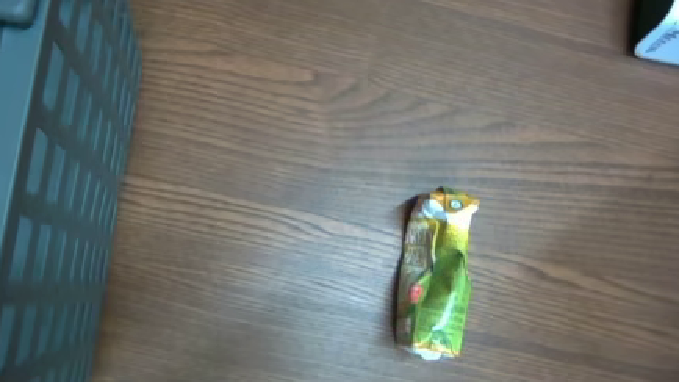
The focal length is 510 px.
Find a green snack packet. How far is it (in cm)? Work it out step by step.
Position in the image: (434, 282)
Edge pixels: (427, 359), (444, 188)
Apparent size = √((444 - 427)² + (359 - 188)²) = 172 px
Actual size ≈ 13.7 cm
Distance from the camera = focal length × actual size / apparent size = 510 × 13.7 / 172 = 40.6 cm
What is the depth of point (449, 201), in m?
0.41
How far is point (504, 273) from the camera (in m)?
0.45
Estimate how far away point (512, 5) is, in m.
0.47
